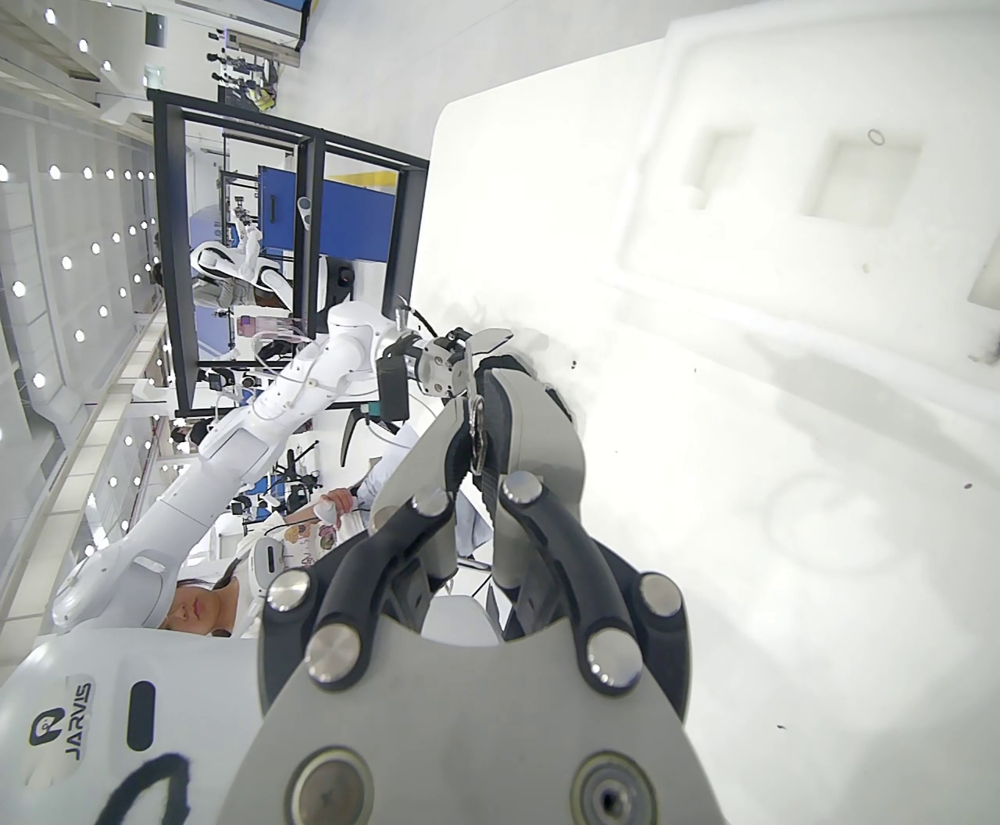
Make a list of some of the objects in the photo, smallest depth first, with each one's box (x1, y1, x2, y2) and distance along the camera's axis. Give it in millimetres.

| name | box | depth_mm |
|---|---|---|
| black metal frame | [148, 89, 429, 416] | 792 |
| blue cabinet | [258, 167, 395, 262] | 2077 |
| black metal frame | [218, 166, 259, 245] | 3539 |

